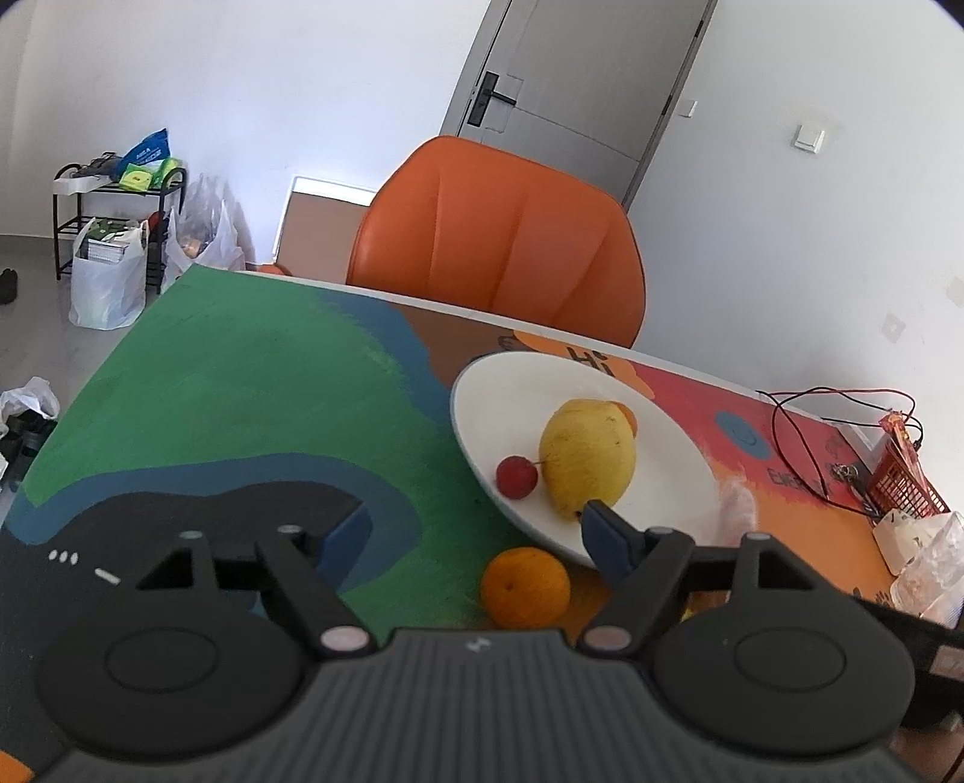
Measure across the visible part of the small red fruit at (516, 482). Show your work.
Real size ≈ 2.6 cm
Opposite edges: (516, 455), (516, 500)
Apparent size = 500 - 455 = 45 px
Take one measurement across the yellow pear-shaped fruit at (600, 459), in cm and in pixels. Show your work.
Real size ≈ 5.9 cm
Opposite edges: (538, 459), (636, 459)
Apparent size = 636 - 538 = 98 px
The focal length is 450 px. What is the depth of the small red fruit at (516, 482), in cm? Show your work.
Depth = focal length * real size / apparent size = 450 * 2.6 / 45 = 26.0 cm
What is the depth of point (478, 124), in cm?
149.9
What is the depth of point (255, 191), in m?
1.499
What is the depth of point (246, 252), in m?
1.645
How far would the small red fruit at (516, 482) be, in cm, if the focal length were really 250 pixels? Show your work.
Depth = focal length * real size / apparent size = 250 * 2.6 / 45 = 14.4 cm
